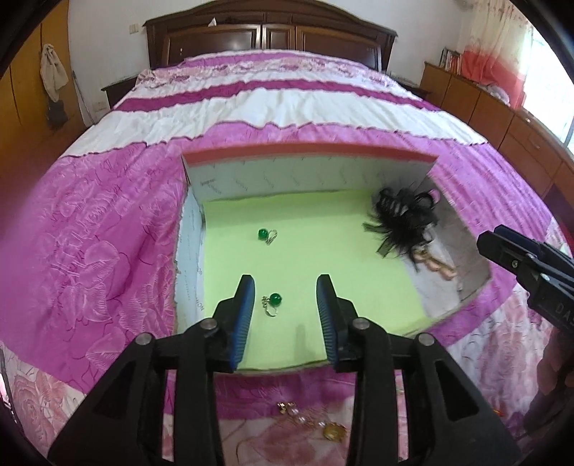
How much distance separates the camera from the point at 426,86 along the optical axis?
4.884 feet

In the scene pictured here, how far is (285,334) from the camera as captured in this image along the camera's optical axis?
0.519 ft

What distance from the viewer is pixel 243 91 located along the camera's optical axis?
54.3 centimetres

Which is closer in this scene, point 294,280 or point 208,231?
point 294,280

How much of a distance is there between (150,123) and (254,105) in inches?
10.50

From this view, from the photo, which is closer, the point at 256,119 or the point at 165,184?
the point at 165,184

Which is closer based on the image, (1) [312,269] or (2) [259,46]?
(1) [312,269]

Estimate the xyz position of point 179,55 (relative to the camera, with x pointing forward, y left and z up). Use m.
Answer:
(1.092, 0.757, 1.268)

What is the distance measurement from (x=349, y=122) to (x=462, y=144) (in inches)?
16.56

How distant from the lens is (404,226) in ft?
0.701

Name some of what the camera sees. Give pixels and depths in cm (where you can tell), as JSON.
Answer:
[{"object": "open box", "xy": [308, 157], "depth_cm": 19.1}, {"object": "low cabinet", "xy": [484, 104]}]

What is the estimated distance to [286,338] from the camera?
0.511 feet

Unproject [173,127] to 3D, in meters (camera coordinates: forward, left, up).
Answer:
(0.396, 0.237, 0.220)

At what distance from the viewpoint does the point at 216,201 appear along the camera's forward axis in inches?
8.42

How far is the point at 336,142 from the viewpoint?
18.2 centimetres

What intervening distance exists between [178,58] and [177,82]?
75.2 cm

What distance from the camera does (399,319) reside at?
6.52 inches

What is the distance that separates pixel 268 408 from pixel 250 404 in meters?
0.013
